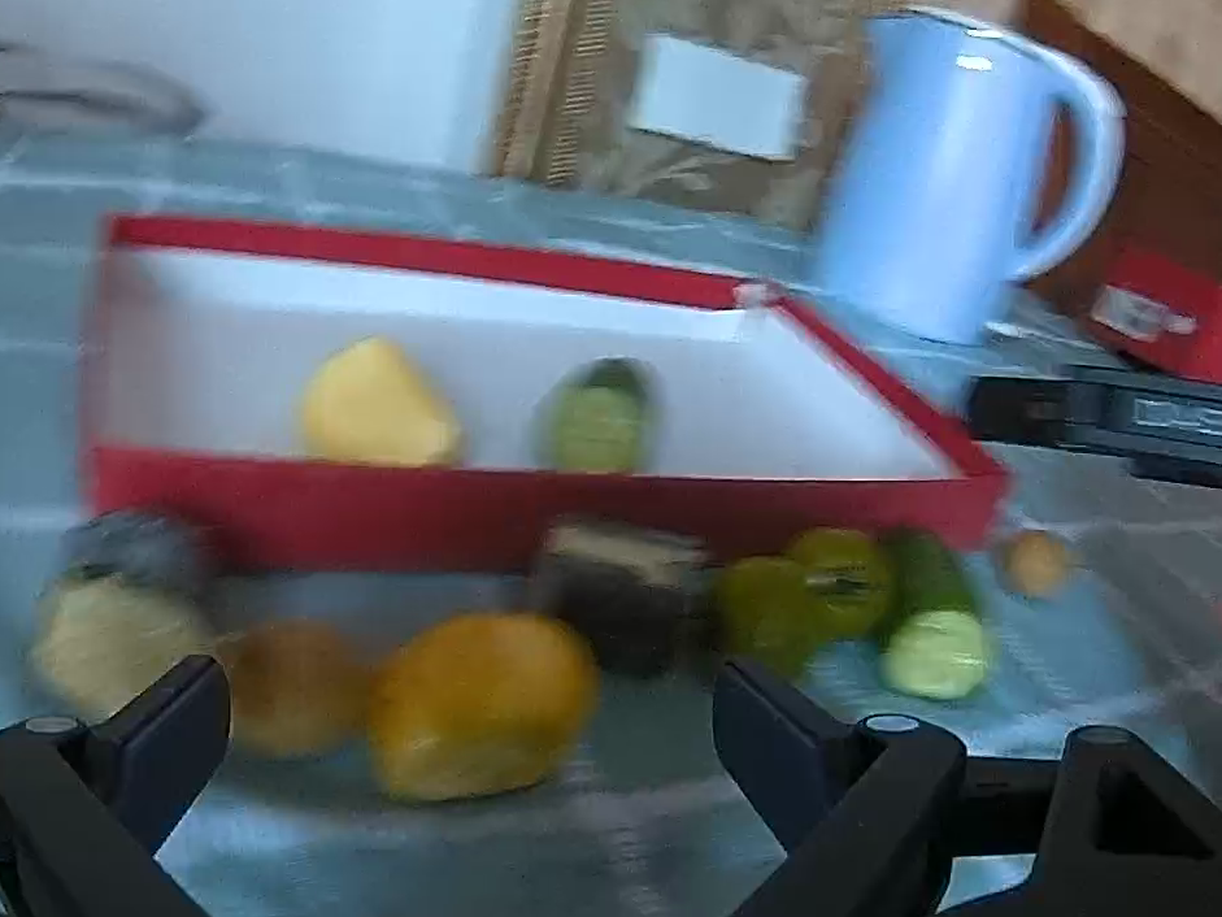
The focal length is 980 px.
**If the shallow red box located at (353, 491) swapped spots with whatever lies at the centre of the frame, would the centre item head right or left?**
Left

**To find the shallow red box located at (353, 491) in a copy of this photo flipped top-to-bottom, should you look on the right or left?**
Left

